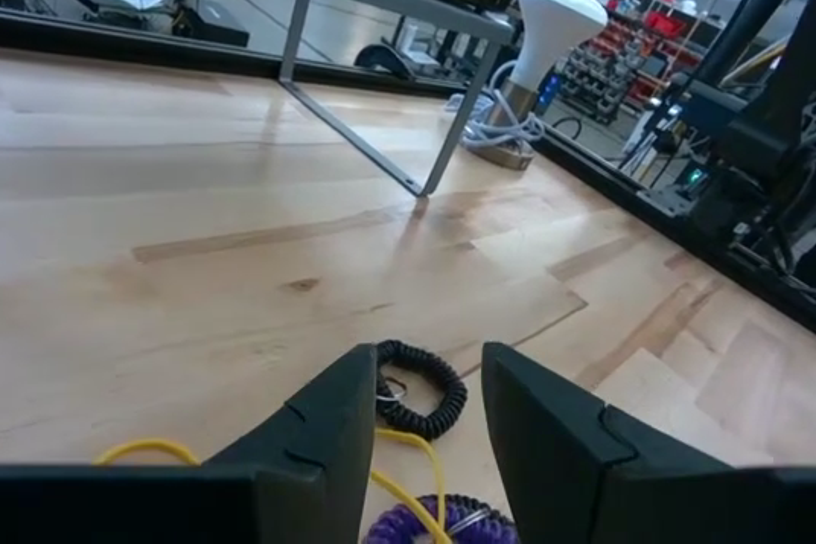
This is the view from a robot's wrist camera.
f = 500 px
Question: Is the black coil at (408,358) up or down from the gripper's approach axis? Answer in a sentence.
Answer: For pointing at the black coil at (408,358), the required vertical shift in the tool frame is down.

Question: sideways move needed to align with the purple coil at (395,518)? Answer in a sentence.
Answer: Laterally, the purple coil at (395,518) lies away from the gripper tips by 0.8 cm to the left.

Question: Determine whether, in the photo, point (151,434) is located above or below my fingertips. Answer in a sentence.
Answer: Point (151,434) appears below the fingertips in the photo.

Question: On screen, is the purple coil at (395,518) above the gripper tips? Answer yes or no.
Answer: No.

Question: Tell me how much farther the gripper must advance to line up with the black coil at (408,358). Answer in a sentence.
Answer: Counting only the direction the gripper points, the black coil at (408,358) is ahead of the jaw tips by 10.4 cm.

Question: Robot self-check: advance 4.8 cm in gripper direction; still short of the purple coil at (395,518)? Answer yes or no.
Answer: no

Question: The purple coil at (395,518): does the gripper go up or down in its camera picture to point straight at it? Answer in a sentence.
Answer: In my own camera frame, to point at the purple coil at (395,518) I have to go down.

